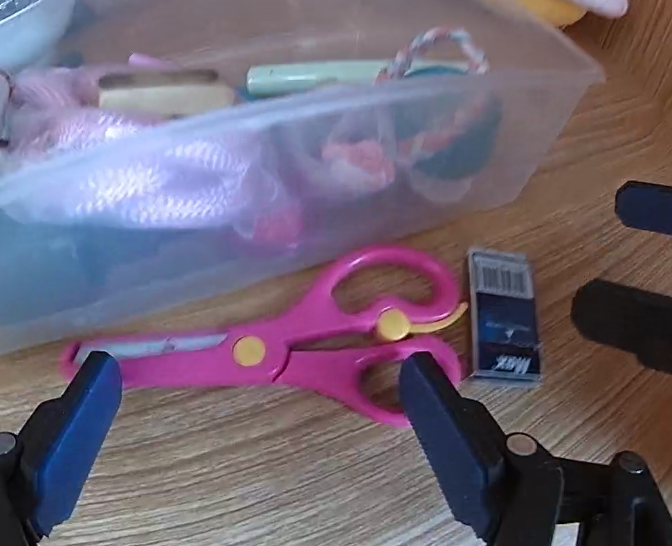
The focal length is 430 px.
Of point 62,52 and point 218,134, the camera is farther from point 62,52.
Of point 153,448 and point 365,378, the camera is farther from point 365,378.
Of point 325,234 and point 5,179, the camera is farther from point 325,234.
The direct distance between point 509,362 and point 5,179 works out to 148 mm.
